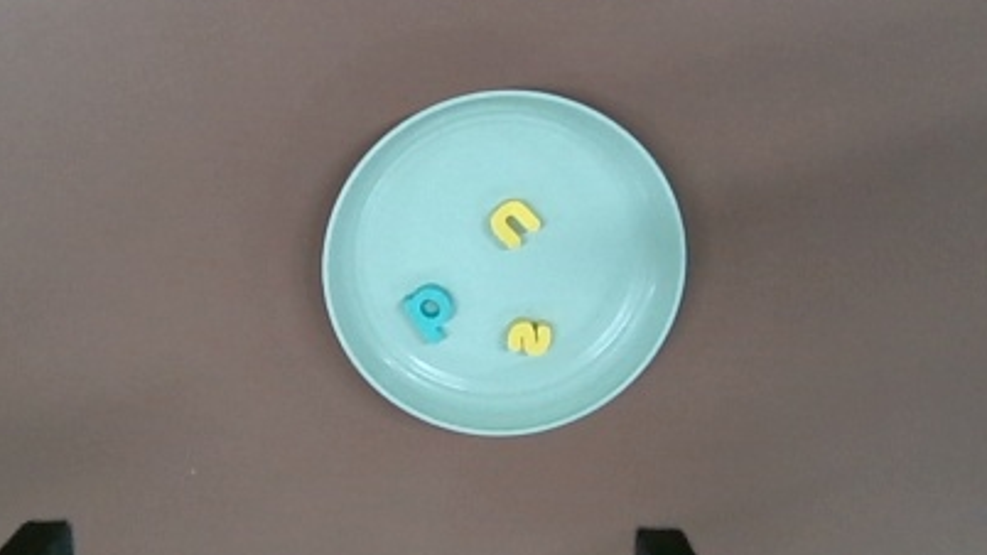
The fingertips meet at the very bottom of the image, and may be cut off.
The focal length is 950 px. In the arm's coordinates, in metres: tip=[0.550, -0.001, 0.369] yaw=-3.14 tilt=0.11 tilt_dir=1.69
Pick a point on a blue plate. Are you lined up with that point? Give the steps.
Blue plate: at (494, 315)
Where the gripper would land: (389, 165)
Gap right in the image: about 0.058 m
Gap up in the image: about -0.090 m
Image right, in the arm's axes = (cos(yaw), sin(yaw)) = (cos(-3.14), sin(-3.14)) = (-1.000, -0.002)
Image up, in the arm's axes = (-sin(yaw), cos(yaw)) = (0.002, -1.000)
Move = gap right * image right + gap up * image up = 0.058 * (-1.000, -0.002) + (-0.090) * (0.002, -1.000) = (-0.058, 0.090) m
Goal = tip + move = (0.550, -0.001) + (-0.058, 0.090) = (0.492, 0.089) m
Distance to move = sqrt((-0.058)^2 + 0.090^2) = 0.107 m
Lined up (within 0.02 m)? 0.107 >= 0.02, so no
